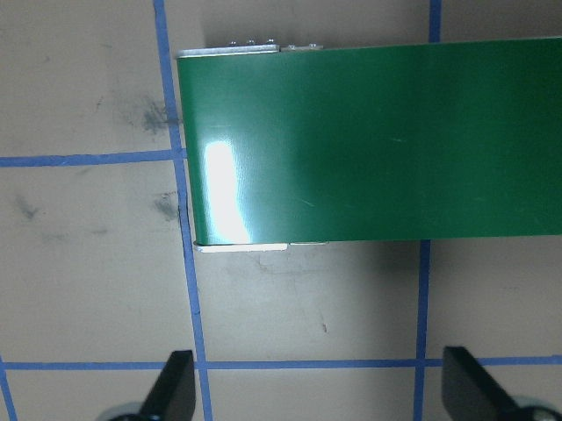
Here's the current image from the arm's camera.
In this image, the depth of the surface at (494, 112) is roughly 314 mm.
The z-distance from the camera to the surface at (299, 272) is 424 mm.
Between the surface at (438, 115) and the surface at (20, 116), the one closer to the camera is the surface at (438, 115).
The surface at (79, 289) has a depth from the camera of 443 mm.
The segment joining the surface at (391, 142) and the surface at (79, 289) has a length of 360 mm.
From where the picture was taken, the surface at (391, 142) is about 322 mm away.
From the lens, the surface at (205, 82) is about 315 mm away.
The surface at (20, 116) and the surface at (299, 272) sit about 318 mm from each other.
